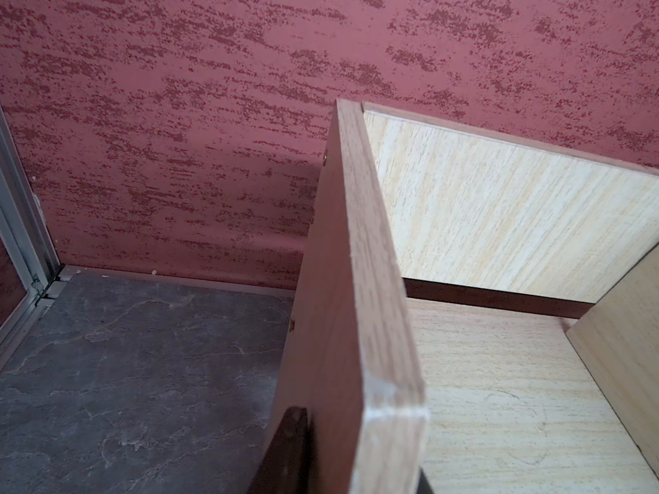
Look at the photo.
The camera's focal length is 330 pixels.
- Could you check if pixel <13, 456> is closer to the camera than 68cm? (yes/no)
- yes
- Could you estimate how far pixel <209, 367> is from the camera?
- 42.6cm
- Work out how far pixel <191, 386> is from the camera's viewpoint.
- 40.6cm
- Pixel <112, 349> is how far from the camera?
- 41.8cm
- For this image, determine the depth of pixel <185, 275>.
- 54.2cm
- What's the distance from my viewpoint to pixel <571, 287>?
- 20.7cm
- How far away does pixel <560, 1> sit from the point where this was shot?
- 31.3cm
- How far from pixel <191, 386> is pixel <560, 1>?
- 55.2cm
